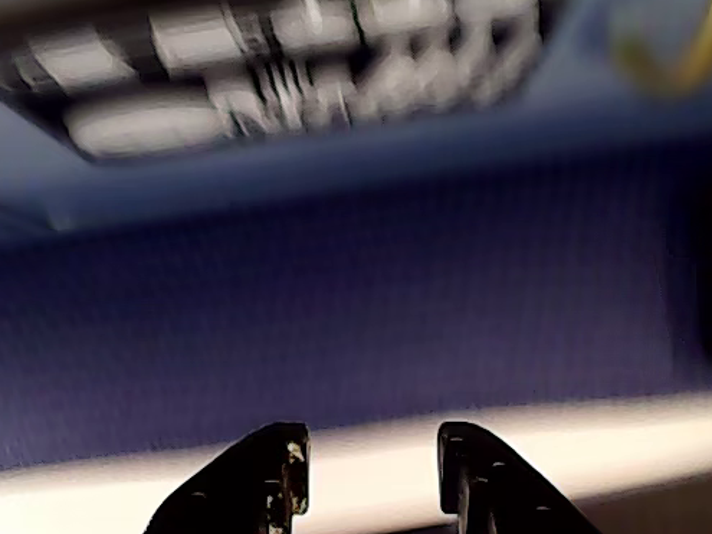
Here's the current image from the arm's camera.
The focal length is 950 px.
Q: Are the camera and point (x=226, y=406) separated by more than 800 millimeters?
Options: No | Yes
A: No
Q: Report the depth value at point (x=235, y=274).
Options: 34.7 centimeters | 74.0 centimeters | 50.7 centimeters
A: 34.7 centimeters
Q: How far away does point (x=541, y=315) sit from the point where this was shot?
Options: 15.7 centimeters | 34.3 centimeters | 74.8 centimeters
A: 34.3 centimeters
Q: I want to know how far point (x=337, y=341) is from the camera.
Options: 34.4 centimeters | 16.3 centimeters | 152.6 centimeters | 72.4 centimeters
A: 34.4 centimeters
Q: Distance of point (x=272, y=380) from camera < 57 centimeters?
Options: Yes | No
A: Yes
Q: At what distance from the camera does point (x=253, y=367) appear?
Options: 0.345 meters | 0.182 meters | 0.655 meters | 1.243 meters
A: 0.345 meters
